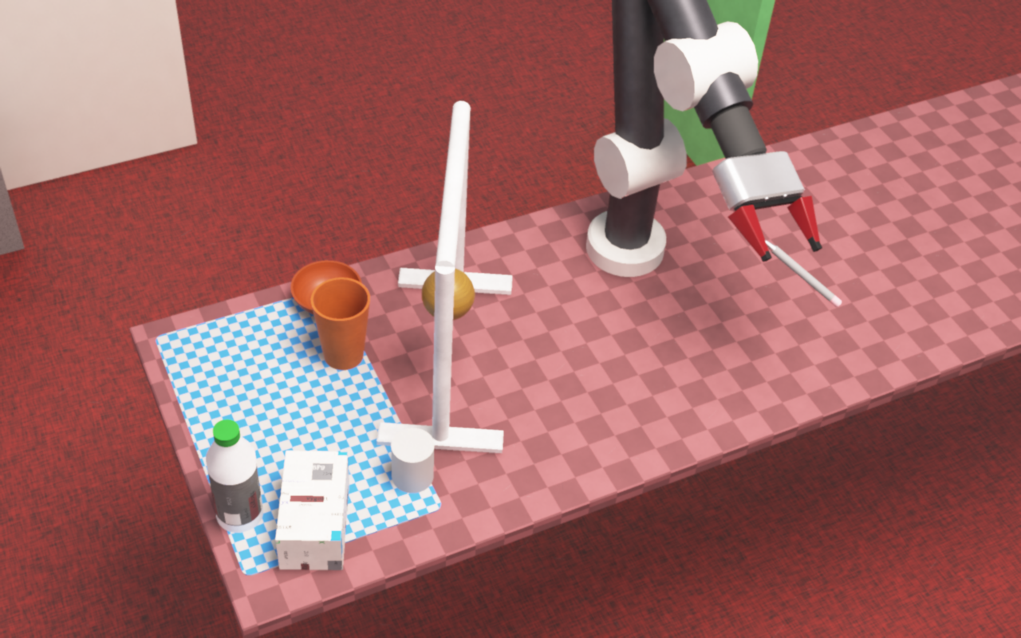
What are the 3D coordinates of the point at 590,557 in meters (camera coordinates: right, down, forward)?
(0.152, 0.454, 2.555)

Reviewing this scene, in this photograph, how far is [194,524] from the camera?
2.556 m

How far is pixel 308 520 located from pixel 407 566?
0.442 ft

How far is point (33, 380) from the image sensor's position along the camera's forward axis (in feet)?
9.084

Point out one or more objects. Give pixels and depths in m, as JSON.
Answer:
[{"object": "cup", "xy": [341, 332], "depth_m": 1.730}, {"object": "cylinder", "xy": [412, 460], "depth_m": 1.625}]

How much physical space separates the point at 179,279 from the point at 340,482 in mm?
1509

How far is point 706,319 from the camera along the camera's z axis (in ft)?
6.236

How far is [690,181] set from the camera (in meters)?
2.096

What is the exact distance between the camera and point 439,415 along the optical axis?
1.673m

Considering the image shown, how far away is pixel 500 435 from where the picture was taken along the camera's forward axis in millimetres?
1724

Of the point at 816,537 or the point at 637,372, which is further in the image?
the point at 816,537

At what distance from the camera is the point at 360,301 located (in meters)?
1.769

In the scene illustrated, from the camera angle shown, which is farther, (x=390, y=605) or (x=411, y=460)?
(x=390, y=605)

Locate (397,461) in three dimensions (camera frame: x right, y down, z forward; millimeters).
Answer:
(-137, 173, 1633)

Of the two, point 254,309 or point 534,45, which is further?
point 534,45

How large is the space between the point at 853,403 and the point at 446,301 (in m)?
0.625

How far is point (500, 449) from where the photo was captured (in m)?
1.712

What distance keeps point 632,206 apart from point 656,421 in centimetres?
31.0
